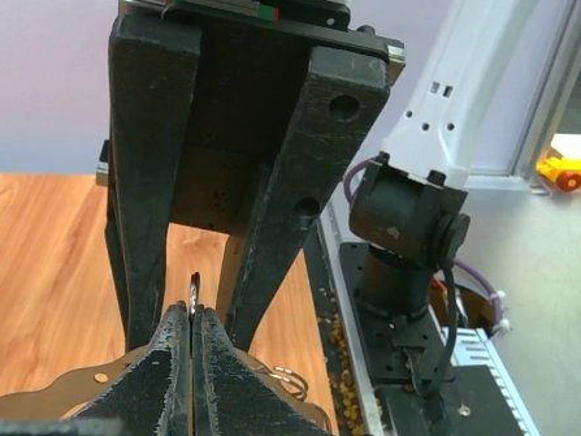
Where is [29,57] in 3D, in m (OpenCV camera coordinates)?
(-0.342, -0.211, 0.703)

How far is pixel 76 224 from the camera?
631mm

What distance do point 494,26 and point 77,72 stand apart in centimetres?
50.9

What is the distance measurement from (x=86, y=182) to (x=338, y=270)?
0.35m

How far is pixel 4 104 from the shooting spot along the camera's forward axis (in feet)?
2.40

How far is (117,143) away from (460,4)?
15.01 inches

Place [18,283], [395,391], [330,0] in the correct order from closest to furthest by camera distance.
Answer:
1. [330,0]
2. [395,391]
3. [18,283]

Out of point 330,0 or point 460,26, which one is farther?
point 460,26

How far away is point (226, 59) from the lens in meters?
0.15

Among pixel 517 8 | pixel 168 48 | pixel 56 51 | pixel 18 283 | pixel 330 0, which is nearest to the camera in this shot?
pixel 168 48

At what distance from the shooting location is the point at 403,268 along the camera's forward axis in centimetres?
51.3

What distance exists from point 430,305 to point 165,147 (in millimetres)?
469

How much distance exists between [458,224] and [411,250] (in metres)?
0.04

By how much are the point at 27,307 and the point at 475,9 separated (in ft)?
1.49

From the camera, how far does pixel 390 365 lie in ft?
1.60

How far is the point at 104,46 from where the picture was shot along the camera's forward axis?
706 mm

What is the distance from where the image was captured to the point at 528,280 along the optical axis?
0.62 meters

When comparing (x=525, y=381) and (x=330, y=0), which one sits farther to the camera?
(x=525, y=381)

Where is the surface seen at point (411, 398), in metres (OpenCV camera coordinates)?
(0.096, 0.146, 0.467)

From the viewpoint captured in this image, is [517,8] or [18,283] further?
[18,283]

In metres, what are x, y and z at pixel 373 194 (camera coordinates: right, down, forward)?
(0.066, -0.019, 0.483)

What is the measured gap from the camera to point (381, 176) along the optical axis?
0.48m

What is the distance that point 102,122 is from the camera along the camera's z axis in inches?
29.83
